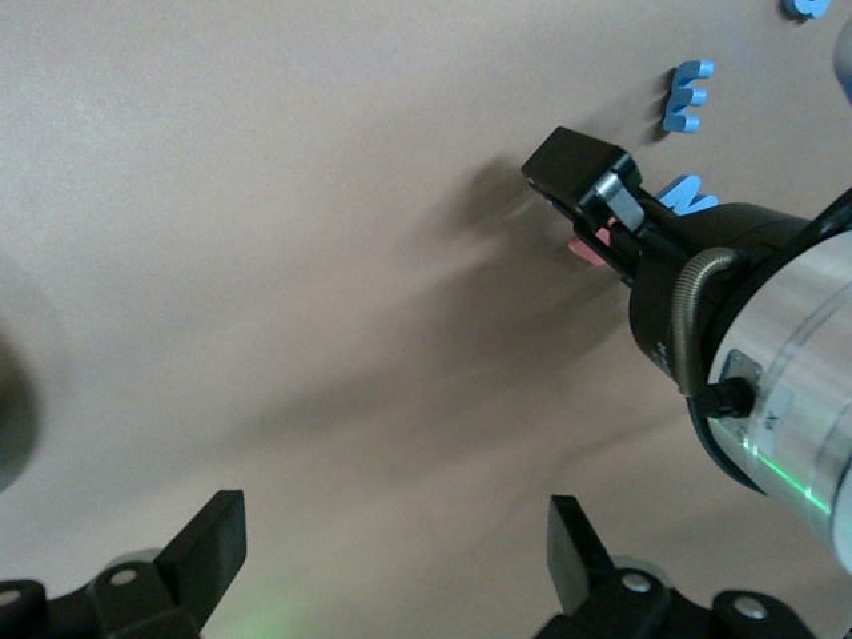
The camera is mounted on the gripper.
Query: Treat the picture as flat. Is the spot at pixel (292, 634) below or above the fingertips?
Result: Below.
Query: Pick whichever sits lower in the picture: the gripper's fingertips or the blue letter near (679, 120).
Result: The gripper's fingertips.
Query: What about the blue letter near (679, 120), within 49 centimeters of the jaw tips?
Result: Yes.
